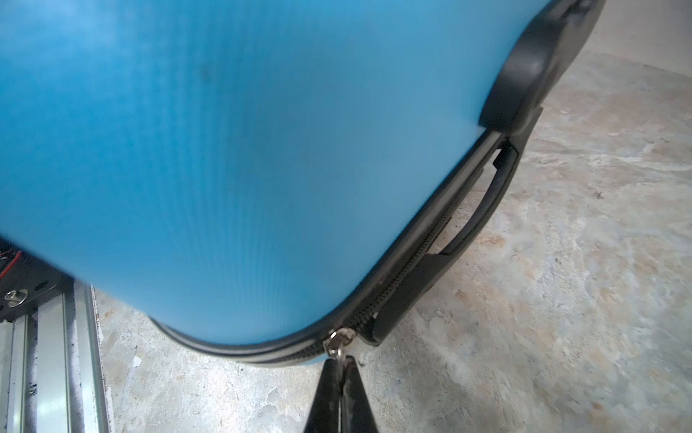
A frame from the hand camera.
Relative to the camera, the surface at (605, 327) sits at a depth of one hundred seventy-four millimetres.
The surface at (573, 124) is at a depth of two hundred ninety-three millimetres.
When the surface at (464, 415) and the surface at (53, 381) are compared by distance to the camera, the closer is the surface at (464, 415).
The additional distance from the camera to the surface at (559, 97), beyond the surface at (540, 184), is seventy-five millimetres.
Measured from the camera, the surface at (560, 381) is one hundred sixty millimetres away.
